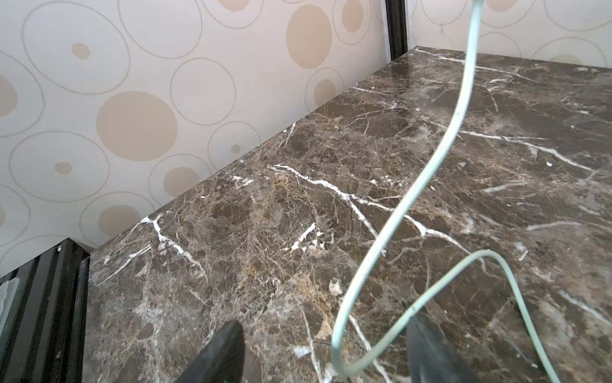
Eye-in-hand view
[request] Which has the larger distance to the camera, the point at (85, 357) or the point at (485, 70)?
A. the point at (85, 357)
B. the point at (485, 70)
[reply] B
[request] Which has the larger distance to the camera, the point at (112, 141) or the point at (349, 225)?
A. the point at (349, 225)
B. the point at (112, 141)
[reply] B
[request] Which has the larger distance to the camera, the point at (345, 84) or the point at (387, 335)?
A. the point at (387, 335)
B. the point at (345, 84)
[reply] B
[request] is the point at (570, 134) closer than 12 cm to the camera
A. No
B. Yes
[reply] A
